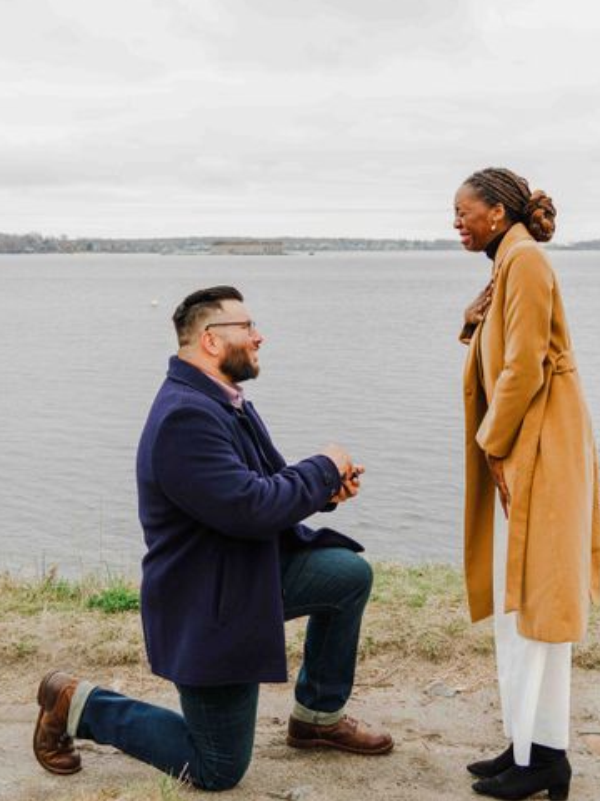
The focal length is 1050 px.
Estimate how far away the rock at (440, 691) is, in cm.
518.8
